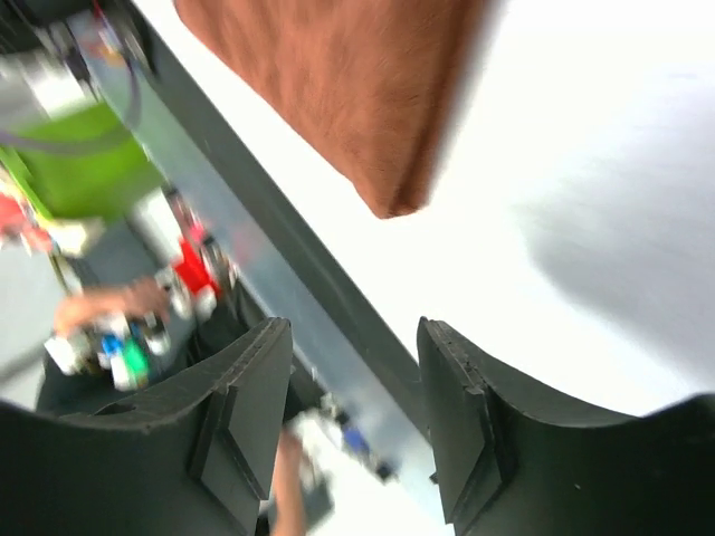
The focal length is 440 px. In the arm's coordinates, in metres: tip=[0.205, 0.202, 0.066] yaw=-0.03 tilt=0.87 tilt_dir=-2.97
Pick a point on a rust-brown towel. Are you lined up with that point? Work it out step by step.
Rust-brown towel: pixel (359, 73)
Where the gripper would land if lowered vertically: (468, 227)
Error right in the image ≈ -0.048 m
Error up in the image ≈ 0.050 m
Image right, in the arm's axes = (cos(yaw), sin(yaw)) = (cos(-0.03), sin(-0.03)) = (1.000, -0.030)
Image up, in the arm's axes = (-sin(yaw), cos(yaw)) = (0.030, 1.000)
Move = error right × image right + error up × image up = -0.048 × (1.000, -0.030) + 0.050 × (0.030, 1.000) = (-0.046, 0.051) m
Target = tip + move = (0.205, 0.202) + (-0.046, 0.051) = (0.159, 0.253) m
Length of the move = √((-0.046)² + 0.051²) = 0.069 m
Lined up (within 0.02 m)? 0.069 ≥ 0.02, so no
